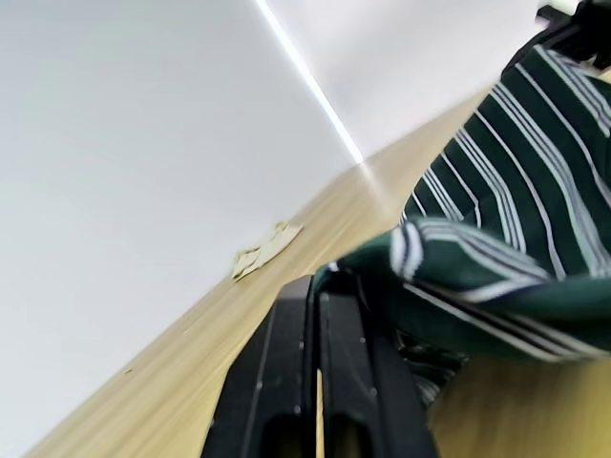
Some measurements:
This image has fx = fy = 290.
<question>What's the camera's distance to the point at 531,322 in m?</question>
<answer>0.076</answer>
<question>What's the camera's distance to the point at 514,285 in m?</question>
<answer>0.077</answer>
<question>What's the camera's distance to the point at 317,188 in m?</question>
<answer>0.973</answer>
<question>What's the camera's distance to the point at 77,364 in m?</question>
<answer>0.552</answer>
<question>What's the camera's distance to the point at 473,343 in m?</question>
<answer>0.082</answer>
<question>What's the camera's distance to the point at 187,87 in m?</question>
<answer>0.739</answer>
